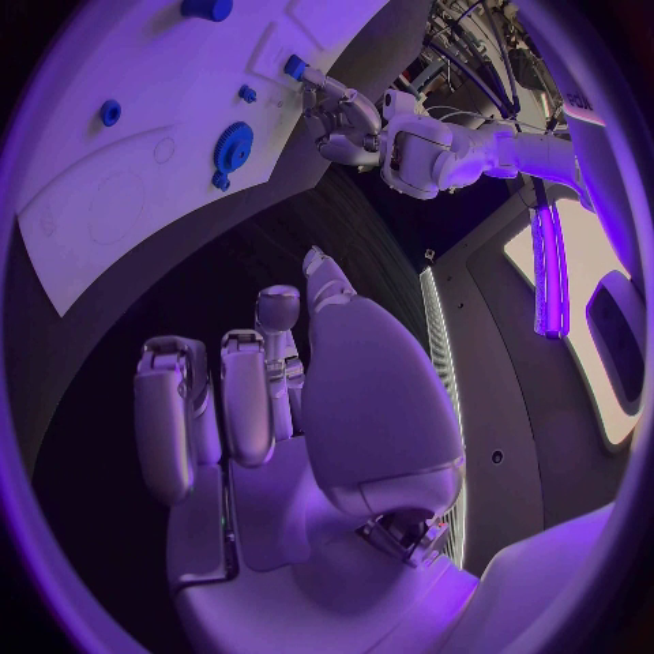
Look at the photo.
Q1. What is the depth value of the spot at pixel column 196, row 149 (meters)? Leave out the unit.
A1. 0.14

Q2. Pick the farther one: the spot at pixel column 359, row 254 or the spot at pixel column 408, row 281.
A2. spot at pixel column 408, row 281

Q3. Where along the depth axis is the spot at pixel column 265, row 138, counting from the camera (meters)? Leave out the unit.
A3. 0.23

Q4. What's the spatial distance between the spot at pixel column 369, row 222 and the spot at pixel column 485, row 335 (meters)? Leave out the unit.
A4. 1.59

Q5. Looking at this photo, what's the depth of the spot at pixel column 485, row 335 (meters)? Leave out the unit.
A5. 1.32

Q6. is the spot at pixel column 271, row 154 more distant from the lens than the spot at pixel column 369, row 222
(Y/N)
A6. N

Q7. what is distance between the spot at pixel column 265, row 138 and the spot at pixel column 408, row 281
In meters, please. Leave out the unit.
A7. 2.31

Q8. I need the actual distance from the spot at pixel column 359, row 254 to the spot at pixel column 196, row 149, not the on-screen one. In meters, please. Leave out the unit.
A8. 1.37

